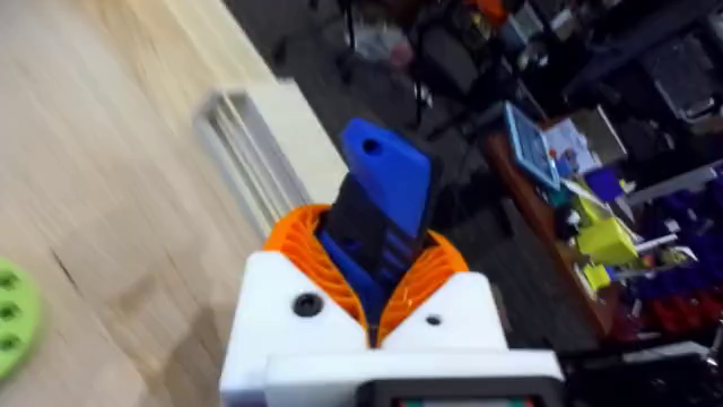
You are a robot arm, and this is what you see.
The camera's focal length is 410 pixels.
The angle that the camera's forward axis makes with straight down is 52 deg.
